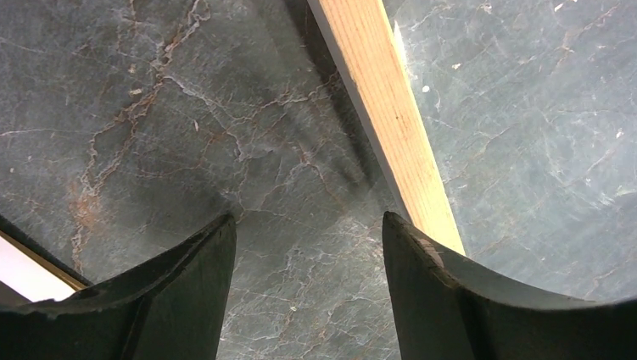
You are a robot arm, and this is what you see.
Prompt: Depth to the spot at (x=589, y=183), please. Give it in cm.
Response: 18.2

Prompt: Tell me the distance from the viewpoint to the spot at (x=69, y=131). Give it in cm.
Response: 12.0

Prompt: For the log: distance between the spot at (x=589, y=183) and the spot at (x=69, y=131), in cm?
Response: 22.7

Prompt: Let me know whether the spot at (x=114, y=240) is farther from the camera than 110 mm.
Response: Yes.

